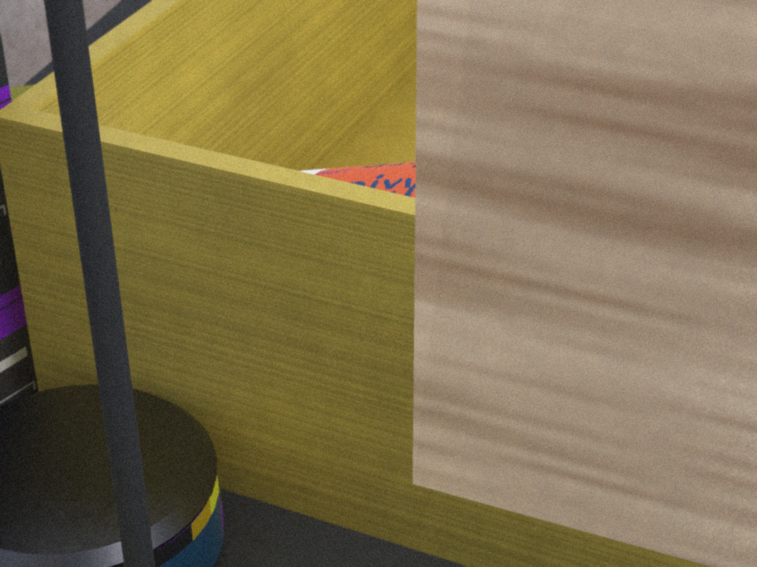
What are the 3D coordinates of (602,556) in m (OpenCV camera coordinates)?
(0.064, 0.078, 0.477)

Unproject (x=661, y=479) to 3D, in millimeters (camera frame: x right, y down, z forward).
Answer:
(48, 33, 284)

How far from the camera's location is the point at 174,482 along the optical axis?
19.08 inches

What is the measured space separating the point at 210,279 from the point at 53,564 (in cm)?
9.3

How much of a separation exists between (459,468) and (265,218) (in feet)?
0.59

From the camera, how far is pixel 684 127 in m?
0.25

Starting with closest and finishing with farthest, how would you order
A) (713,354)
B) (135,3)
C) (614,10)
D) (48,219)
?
(614,10), (713,354), (48,219), (135,3)

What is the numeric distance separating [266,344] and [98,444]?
2.34 inches

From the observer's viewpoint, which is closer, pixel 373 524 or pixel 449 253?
pixel 449 253

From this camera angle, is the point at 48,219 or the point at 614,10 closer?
the point at 614,10

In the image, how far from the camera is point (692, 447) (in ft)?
0.91

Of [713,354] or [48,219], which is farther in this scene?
[48,219]

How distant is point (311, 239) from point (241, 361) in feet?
0.18

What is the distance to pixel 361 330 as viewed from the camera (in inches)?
18.61

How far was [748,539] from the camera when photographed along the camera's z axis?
0.28 m

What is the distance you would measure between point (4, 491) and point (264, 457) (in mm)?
81

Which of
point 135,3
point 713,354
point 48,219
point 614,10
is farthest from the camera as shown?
point 135,3

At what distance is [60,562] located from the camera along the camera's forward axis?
0.46m

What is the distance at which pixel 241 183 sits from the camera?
0.46 m

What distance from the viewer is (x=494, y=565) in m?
0.50

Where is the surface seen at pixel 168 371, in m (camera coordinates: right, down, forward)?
(-0.065, 0.027, 0.517)

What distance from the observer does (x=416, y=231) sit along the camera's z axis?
11.02 inches

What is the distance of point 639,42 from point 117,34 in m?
0.32
